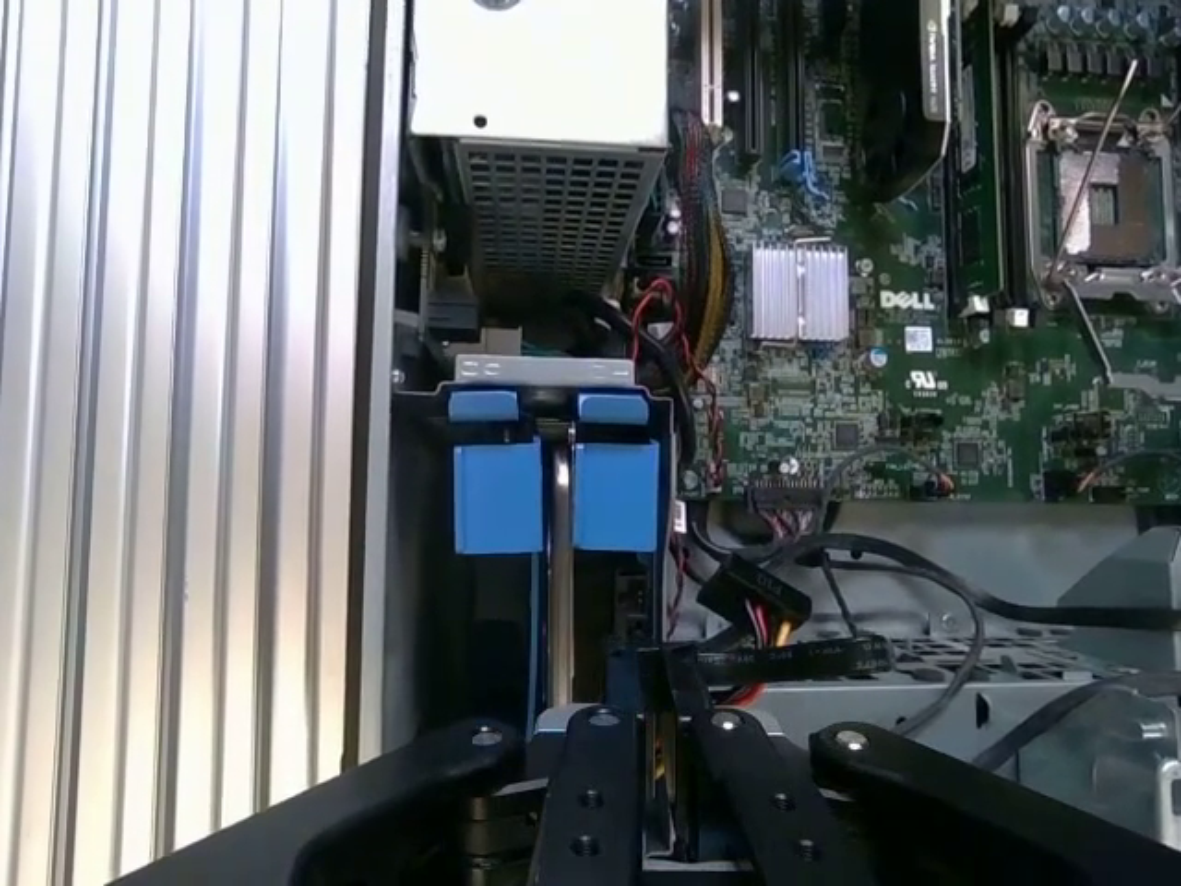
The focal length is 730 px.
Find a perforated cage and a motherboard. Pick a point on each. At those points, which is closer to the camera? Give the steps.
Perforated cage: pixel (556, 211), depth ~ 21.6 cm
Motherboard: pixel (969, 250), depth ~ 32.6 cm
Compare the depths: 21.6 < 32.6
Closer: perforated cage
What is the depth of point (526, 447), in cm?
17.8
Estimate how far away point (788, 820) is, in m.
0.080
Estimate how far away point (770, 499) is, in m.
0.320
